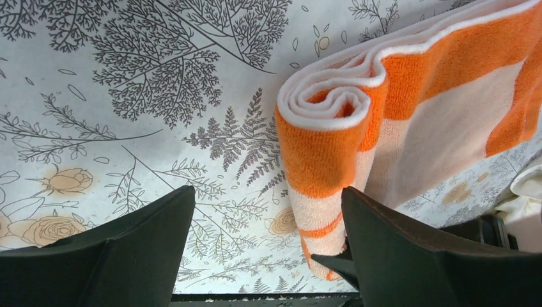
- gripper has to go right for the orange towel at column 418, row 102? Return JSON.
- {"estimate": true}
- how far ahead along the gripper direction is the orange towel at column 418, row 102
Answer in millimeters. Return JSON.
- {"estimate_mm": 73}
